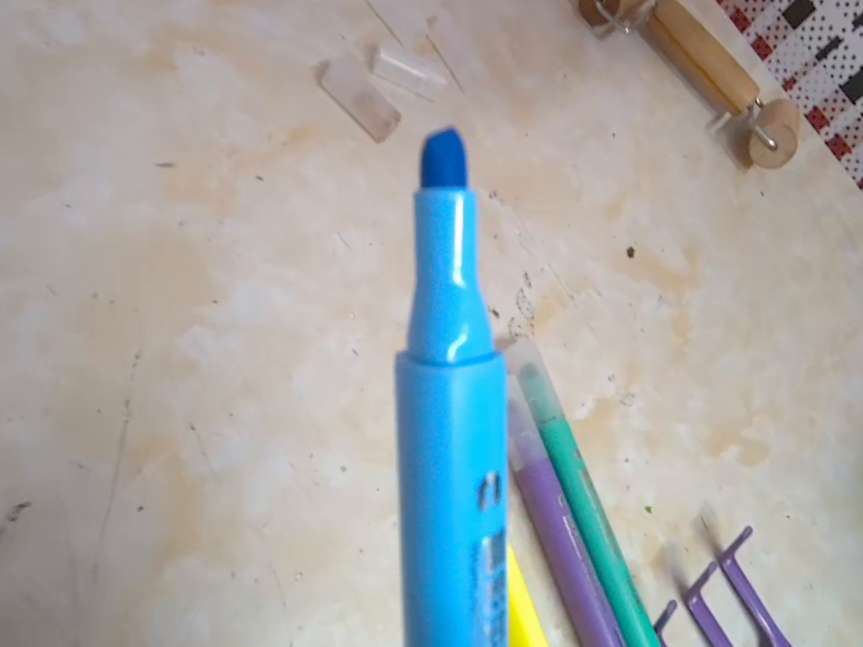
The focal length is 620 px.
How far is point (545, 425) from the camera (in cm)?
26.2
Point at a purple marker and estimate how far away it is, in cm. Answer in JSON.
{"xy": [532, 472], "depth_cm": 25.0}
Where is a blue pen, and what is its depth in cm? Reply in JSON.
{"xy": [452, 368], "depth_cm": 6.8}
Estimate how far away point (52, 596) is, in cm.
17.1
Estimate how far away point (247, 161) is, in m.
0.25
